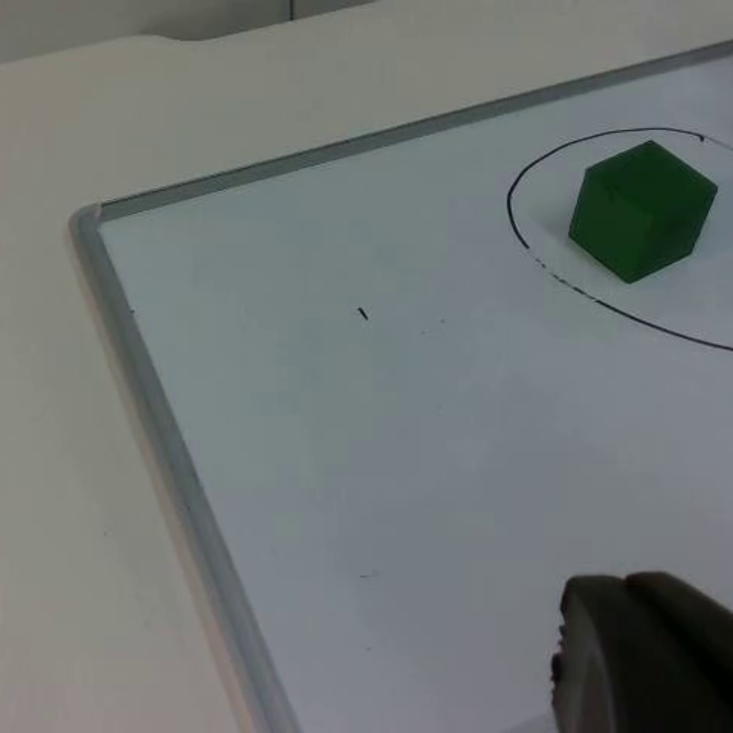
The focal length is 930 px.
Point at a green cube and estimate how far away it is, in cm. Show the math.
Pixel: (645, 202)
Opposite edges: (586, 174), (692, 248)
Size in the image = sqrt((692 - 586)^2 + (248 - 174)^2) = 129 px
True size: about 7.5 cm
Distance = focal length * true size / size in the image = 930 * 7.5 / 129 = 54.1 cm
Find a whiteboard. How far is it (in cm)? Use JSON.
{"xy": [425, 419], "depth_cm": 47.5}
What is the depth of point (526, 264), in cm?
54.5
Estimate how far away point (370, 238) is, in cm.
56.5
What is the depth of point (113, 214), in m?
0.59
